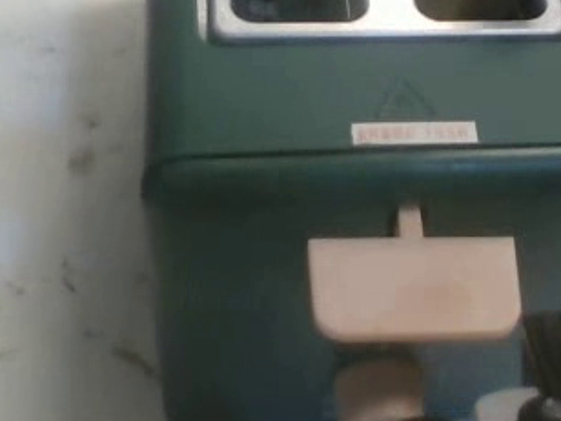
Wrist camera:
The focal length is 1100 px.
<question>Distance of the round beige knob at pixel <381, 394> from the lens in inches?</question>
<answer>~13.2 inches</answer>
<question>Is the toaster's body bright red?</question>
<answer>No, the toaster's body is dark green.</answer>
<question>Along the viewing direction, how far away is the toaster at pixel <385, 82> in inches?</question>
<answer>~10.7 inches</answer>
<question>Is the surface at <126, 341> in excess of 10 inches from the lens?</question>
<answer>yes</answer>
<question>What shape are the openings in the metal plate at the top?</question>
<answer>Rectangular with rounded corners</answer>
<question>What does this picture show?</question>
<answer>It shows a close-up of a dark green toaster with a beige lever, standing beside a pale, marked surface.</answer>
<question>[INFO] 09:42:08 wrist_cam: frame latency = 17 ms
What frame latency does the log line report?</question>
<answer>17 ms</answer>
